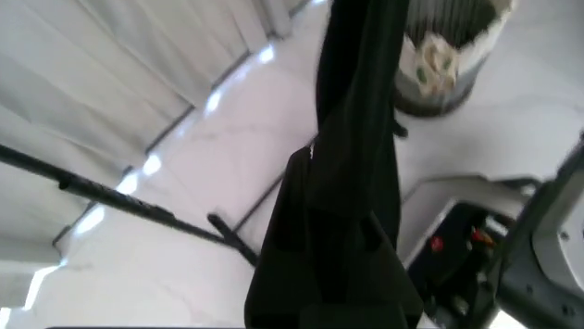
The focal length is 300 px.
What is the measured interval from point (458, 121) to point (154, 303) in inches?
52.35

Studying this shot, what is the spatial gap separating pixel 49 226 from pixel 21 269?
184 mm

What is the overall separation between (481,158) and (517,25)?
2.001 feet

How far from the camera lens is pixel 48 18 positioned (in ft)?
3.007

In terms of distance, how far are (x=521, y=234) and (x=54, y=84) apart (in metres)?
1.354

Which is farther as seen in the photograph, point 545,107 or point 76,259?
point 76,259

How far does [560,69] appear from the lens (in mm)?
1093

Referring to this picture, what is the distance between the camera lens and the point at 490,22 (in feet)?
2.926

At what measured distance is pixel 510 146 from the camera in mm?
1030

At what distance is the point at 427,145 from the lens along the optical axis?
1.107 m

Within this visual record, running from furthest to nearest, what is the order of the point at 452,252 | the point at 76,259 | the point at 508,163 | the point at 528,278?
1. the point at 76,259
2. the point at 508,163
3. the point at 452,252
4. the point at 528,278

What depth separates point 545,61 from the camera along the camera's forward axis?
1116mm

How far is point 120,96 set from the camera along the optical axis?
124.2 centimetres

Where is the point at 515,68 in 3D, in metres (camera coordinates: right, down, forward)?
(0.842, -0.364, 1.134)

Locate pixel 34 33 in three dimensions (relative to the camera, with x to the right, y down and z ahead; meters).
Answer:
(-0.793, -0.403, 0.914)

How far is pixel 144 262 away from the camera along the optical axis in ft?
3.984

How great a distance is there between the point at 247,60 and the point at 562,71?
1269mm

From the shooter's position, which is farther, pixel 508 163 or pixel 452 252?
pixel 508 163

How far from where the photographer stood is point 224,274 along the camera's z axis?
3.652 ft

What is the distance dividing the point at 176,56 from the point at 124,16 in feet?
0.816

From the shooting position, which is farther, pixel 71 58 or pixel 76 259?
pixel 76 259

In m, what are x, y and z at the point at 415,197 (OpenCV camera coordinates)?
(0.330, 0.089, 0.808)

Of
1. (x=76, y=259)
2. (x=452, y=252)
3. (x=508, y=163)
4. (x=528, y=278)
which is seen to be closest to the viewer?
(x=528, y=278)
